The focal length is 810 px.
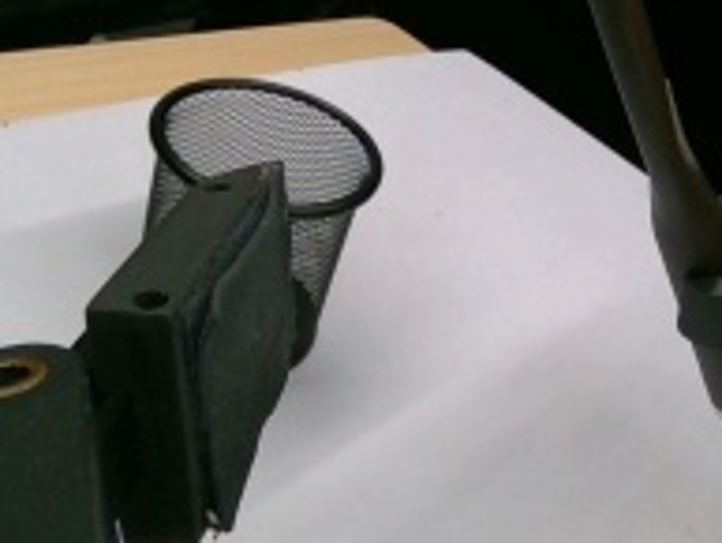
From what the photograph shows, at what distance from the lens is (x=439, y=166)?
0.536 metres

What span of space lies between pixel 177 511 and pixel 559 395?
344 mm

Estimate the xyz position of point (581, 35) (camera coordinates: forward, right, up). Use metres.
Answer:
(1.307, 0.370, 0.395)

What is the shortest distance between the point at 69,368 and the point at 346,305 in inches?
13.26

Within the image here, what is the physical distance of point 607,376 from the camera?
421mm

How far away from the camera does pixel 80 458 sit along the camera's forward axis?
64mm

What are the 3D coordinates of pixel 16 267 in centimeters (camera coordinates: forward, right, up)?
(37.4, -14.7, 0.2)

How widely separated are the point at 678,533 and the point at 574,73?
3.637 ft

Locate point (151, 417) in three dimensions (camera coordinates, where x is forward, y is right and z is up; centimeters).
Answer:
(7.8, -1.9, -1.3)

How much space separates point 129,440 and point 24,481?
0.63 inches

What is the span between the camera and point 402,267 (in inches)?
17.50

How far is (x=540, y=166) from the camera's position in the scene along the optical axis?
22.61 inches

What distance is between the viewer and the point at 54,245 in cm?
39.0

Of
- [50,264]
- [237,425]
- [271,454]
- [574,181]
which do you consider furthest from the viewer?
[574,181]

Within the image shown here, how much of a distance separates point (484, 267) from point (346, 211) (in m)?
0.179

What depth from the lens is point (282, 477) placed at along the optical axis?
32.8cm

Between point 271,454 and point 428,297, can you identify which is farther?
point 428,297

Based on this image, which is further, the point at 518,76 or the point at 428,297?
the point at 518,76

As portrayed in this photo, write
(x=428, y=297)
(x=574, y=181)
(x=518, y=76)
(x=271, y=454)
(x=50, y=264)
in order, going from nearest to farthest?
1. (x=271, y=454)
2. (x=50, y=264)
3. (x=428, y=297)
4. (x=574, y=181)
5. (x=518, y=76)

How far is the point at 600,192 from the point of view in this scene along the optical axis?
22.49 inches

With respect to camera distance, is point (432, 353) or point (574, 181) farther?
point (574, 181)

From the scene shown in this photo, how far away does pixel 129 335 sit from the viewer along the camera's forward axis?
7.4 centimetres

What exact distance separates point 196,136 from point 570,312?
23.2 centimetres
